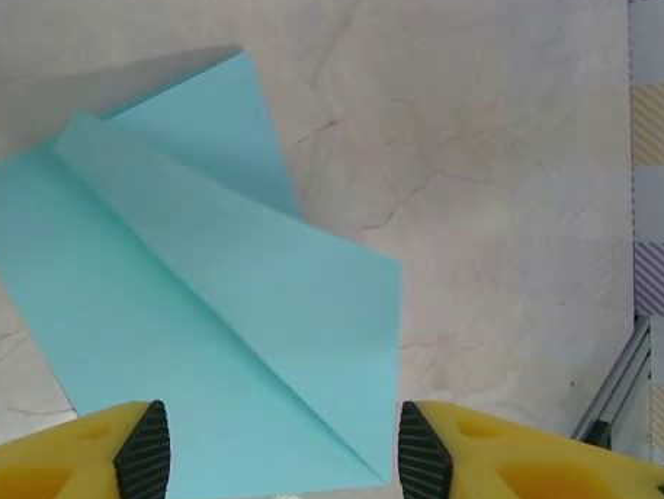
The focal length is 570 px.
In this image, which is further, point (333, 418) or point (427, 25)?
point (427, 25)

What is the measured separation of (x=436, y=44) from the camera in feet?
0.89

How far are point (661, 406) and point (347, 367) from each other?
679mm

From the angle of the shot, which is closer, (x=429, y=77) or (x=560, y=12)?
(x=429, y=77)

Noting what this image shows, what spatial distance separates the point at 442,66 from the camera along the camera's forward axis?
0.903 feet

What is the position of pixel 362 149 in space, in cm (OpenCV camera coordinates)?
(1.2, -4.0, 22.8)

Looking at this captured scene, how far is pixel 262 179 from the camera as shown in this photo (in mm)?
184

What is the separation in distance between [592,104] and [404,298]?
1.030 ft

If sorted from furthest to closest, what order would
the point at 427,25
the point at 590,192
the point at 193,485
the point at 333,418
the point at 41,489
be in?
the point at 590,192 → the point at 427,25 → the point at 333,418 → the point at 193,485 → the point at 41,489

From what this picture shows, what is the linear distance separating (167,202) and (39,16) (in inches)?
2.18

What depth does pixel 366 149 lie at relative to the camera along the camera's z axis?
0.23 m

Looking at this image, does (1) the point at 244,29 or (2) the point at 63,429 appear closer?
(2) the point at 63,429

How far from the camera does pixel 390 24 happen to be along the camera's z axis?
237 millimetres

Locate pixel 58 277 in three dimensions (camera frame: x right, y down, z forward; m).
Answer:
(-0.066, 0.007, 0.132)

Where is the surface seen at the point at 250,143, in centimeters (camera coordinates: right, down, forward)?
(-2.6, -3.4, 17.9)

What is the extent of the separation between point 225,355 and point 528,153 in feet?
0.87

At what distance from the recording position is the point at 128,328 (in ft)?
0.49

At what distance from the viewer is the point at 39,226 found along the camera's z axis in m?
0.13

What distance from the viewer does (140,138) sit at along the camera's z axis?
0.479ft

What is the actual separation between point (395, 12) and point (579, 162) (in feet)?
0.90

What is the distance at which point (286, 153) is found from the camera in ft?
0.63

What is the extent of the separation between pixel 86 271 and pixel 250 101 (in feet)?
0.25

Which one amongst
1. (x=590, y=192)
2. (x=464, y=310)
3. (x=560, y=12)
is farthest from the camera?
(x=590, y=192)
